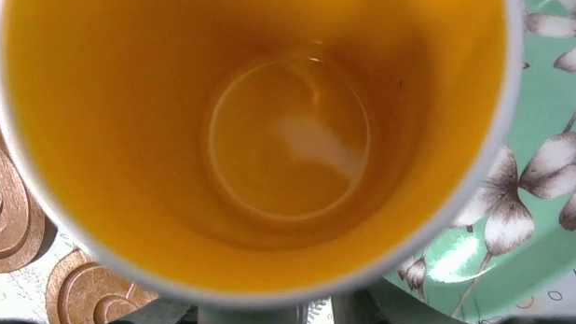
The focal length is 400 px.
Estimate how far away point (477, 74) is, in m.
0.070
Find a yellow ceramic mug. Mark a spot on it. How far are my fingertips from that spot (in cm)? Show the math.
Where the fingertips would meet: at (286, 248), depth: about 14.9 cm
Yellow ceramic mug: at (253, 115), depth: about 15.6 cm
Forward = object depth - fingertip depth = 15.6 - 14.9 = 0.7 cm
Right of the fingertips: about -1.3 cm
Down from the fingertips: about -5.1 cm
Total distance = sqrt(forward^2 + right^2 + down^2) = sqrt(0.7^2 + (-1.3)^2 + (-5.1)^2) = 5.3 cm
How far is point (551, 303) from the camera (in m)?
0.191
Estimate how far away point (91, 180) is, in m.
0.080
